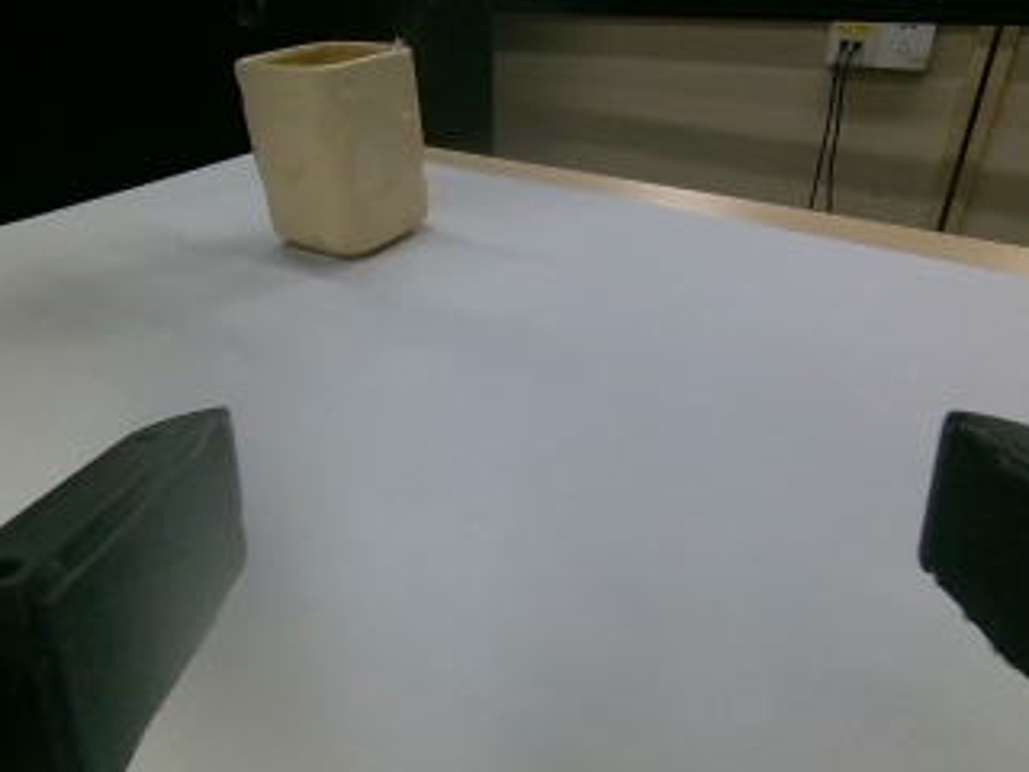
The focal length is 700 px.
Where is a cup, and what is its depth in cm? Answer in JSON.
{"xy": [329, 91], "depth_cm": 36.4}
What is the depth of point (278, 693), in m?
0.182
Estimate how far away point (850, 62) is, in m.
1.269
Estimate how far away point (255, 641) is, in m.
0.196
